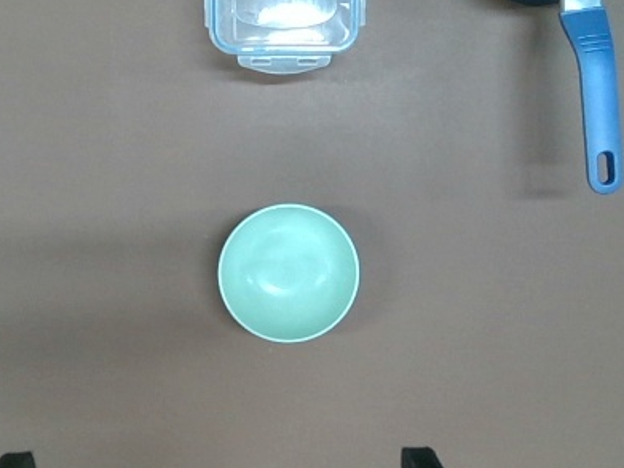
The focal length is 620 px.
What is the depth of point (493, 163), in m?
0.626
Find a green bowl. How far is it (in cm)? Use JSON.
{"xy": [291, 264], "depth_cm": 63.8}
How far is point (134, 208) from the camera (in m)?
0.633
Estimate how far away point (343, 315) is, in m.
0.605
